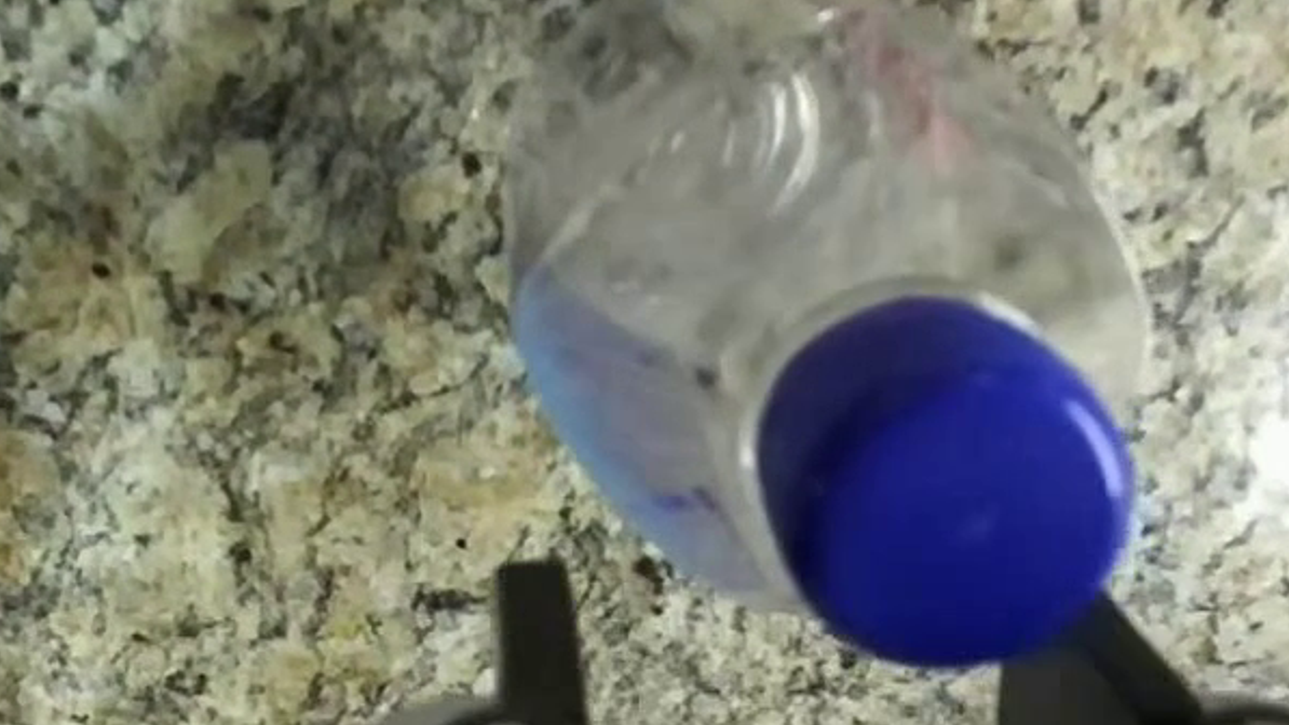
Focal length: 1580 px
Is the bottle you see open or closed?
The bottle is closed, with its cap on.
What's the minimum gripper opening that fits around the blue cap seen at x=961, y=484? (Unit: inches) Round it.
1 inch
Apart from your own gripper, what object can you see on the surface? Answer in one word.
Bottle
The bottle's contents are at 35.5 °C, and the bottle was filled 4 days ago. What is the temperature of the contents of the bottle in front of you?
35.5 °C
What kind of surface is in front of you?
It is a speckled, granite-like surface in beige, grey and black.
